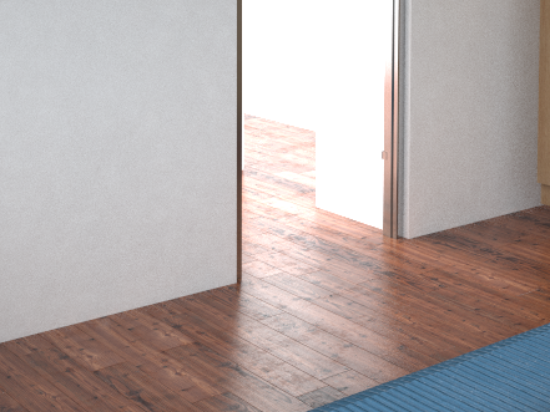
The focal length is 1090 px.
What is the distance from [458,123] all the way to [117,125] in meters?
1.79

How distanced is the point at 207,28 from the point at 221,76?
8.2 inches

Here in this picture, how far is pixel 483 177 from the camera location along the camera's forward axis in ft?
17.7

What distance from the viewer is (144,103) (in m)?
4.22

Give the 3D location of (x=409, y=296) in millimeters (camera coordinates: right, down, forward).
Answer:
(535, 353, 4434)

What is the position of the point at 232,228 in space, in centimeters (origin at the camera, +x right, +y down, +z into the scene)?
(-17, 8, 458)

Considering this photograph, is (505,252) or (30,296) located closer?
(30,296)

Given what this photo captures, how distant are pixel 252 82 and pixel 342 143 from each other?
282 centimetres

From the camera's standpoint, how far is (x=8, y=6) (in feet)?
12.6

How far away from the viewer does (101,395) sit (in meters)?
3.67

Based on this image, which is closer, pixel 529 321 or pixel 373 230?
pixel 529 321

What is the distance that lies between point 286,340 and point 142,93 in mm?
1055

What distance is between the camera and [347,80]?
537cm

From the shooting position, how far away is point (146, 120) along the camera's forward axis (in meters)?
4.24

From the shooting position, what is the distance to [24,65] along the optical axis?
12.8 feet

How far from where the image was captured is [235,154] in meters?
4.51

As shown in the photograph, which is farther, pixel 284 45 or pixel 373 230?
pixel 284 45

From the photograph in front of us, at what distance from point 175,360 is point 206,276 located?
0.69m

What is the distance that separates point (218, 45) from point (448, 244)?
1.49 m

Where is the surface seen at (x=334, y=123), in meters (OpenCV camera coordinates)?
(0.30, -0.41, 5.51)

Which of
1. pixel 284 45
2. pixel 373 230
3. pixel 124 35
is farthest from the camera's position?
pixel 284 45

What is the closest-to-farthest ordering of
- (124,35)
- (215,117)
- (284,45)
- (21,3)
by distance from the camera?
(21,3) < (124,35) < (215,117) < (284,45)

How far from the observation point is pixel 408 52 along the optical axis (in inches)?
195
